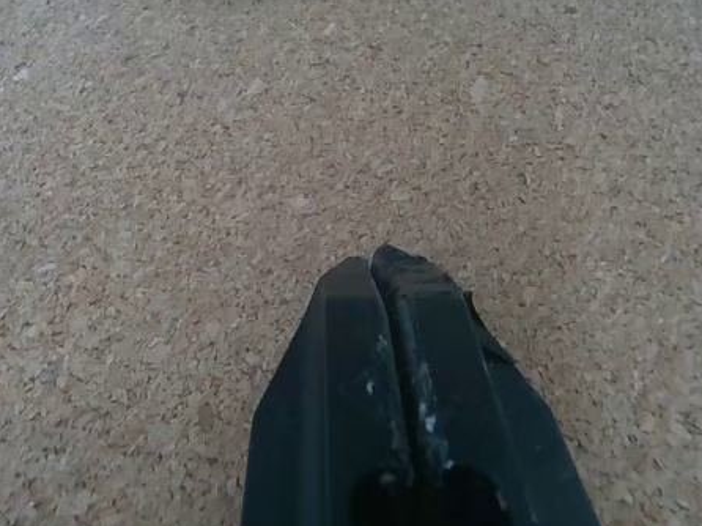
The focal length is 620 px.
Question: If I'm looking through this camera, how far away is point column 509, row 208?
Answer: 11.3 centimetres.

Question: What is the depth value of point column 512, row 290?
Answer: 10.4 centimetres.

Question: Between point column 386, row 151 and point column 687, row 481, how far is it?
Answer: 7.3 centimetres.

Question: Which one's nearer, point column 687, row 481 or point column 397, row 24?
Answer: Point column 687, row 481.

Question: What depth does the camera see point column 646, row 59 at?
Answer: 13.1 centimetres.

